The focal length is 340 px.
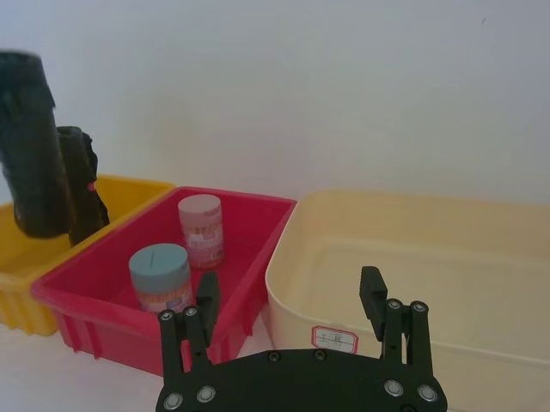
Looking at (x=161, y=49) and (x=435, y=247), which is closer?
(x=435, y=247)

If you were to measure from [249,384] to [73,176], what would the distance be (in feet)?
1.268

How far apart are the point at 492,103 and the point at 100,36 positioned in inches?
22.30

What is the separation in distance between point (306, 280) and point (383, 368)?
0.958 ft

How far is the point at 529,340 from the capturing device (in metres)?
0.311

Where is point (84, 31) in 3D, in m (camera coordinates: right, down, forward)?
(-0.304, -0.277, 0.529)

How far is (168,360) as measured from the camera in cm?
12.7

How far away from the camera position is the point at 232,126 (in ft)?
1.700

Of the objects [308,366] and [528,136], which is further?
[528,136]

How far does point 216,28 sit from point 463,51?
12.34 inches

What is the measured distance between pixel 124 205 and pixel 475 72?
20.06 inches

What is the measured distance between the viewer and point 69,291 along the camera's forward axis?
310 millimetres

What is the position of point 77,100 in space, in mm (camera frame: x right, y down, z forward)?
(-353, -187, 595)

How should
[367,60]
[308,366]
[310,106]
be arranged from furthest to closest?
1. [310,106]
2. [367,60]
3. [308,366]

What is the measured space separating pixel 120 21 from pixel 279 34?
25.4cm

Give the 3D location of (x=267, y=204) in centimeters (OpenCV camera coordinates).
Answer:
(-1.1, -0.2, 43.8)

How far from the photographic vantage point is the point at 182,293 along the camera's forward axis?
29.3 centimetres

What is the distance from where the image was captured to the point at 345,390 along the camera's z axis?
4.01 inches

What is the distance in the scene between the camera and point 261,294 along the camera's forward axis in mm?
326

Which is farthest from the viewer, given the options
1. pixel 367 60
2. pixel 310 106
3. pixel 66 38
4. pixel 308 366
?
pixel 66 38

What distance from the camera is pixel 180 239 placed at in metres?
0.476

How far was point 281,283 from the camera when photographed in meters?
0.340
